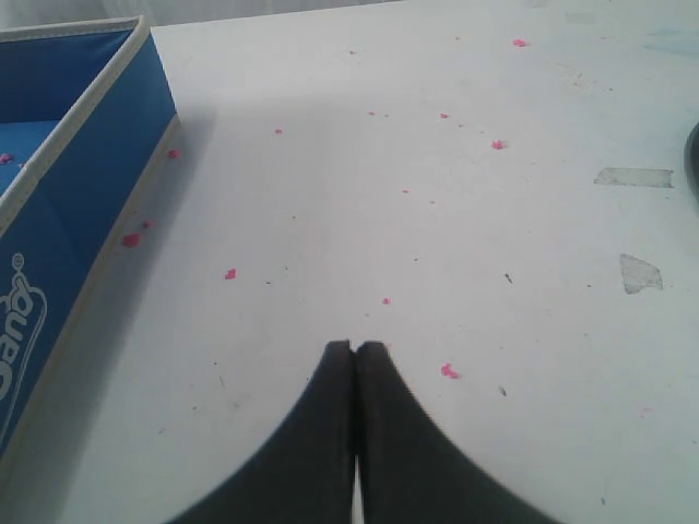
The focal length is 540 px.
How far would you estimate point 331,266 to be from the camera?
0.336 meters

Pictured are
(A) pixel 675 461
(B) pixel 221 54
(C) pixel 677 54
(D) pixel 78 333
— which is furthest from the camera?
(B) pixel 221 54

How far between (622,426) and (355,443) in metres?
0.205

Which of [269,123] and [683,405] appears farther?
[269,123]

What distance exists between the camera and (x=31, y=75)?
1.459 ft

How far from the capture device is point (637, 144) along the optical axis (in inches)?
16.08

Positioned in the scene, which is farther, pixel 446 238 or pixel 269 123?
pixel 269 123

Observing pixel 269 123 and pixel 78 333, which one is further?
pixel 269 123

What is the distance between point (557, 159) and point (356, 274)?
0.186m

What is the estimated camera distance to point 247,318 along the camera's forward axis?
0.310 m

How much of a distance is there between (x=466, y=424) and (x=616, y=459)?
6.4 cm

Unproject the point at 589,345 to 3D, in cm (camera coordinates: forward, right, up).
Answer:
(28.1, 12.5, -5.6)

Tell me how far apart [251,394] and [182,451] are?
0.132ft

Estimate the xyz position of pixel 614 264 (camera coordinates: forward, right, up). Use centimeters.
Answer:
(32.2, 15.8, -1.6)

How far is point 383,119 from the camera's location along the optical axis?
0.461 meters

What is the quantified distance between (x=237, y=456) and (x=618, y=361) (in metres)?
0.192

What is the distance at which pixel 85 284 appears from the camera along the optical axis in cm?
32.8

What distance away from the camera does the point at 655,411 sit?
0.828ft

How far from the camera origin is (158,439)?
259 millimetres

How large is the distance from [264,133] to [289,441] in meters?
0.403

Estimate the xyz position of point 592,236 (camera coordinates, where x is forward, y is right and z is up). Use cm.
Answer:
(34.0, 15.3, 0.1)

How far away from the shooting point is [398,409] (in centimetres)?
8.6

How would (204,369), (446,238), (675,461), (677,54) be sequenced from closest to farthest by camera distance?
(675,461) → (204,369) → (446,238) → (677,54)
